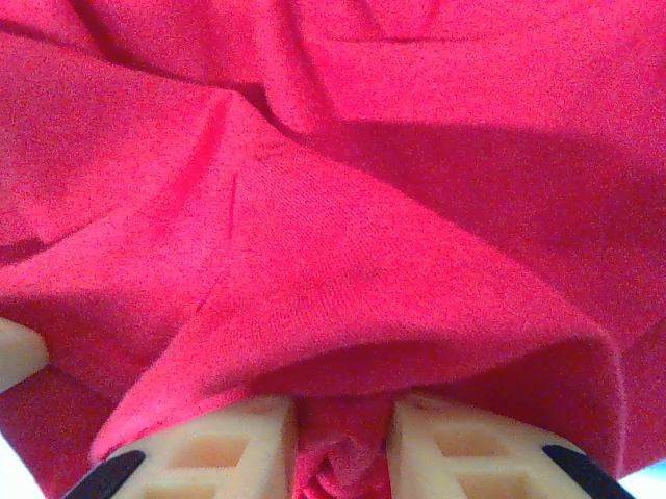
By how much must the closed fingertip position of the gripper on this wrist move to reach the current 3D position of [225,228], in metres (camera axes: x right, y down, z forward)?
(-0.033, -0.042, 0.023)

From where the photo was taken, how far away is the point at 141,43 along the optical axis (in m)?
0.119

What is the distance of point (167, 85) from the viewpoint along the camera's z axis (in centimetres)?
11.8

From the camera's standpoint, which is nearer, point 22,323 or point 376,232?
point 376,232

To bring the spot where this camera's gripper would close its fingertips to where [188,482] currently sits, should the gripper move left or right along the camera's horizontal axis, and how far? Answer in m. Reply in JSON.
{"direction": "left", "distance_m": 0.023}

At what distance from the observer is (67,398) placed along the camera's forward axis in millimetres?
141

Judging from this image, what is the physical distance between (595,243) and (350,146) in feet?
0.233

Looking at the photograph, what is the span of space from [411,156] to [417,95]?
1.6 cm

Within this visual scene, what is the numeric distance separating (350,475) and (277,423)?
0.032m

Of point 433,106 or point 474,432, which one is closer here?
point 474,432

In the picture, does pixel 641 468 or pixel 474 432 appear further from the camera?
pixel 641 468

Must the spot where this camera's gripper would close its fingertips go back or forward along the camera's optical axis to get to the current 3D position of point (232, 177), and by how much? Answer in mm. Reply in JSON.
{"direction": "forward", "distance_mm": 21}

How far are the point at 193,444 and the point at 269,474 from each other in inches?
0.64

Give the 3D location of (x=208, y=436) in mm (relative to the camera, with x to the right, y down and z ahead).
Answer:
(-22, 33, 71)

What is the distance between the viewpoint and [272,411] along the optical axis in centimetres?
7.8

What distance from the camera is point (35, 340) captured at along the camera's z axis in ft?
0.431

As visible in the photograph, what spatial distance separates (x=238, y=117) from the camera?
114mm

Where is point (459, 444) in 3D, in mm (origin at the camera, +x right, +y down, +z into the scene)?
(22, 35, 72)

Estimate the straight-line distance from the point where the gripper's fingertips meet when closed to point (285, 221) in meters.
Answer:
0.045

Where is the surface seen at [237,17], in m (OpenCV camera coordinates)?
(-0.027, -0.064, 0.111)

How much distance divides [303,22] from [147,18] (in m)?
0.047

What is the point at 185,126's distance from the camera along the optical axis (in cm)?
11.7

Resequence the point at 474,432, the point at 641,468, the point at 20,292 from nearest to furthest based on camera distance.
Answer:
the point at 474,432 < the point at 641,468 < the point at 20,292

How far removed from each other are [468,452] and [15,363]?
0.458 feet

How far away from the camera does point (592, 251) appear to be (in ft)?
0.355

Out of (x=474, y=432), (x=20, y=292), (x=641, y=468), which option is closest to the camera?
(x=474, y=432)

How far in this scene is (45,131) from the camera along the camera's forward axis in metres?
0.124
